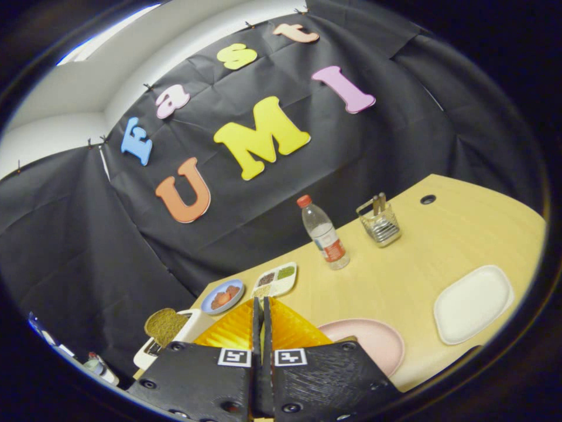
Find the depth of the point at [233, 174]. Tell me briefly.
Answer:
That's 82.6 cm.
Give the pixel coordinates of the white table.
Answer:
I don't see a white table.
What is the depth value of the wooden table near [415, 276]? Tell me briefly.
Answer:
28.3 cm or so.
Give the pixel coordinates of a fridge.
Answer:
There isn't a fridge in this view.
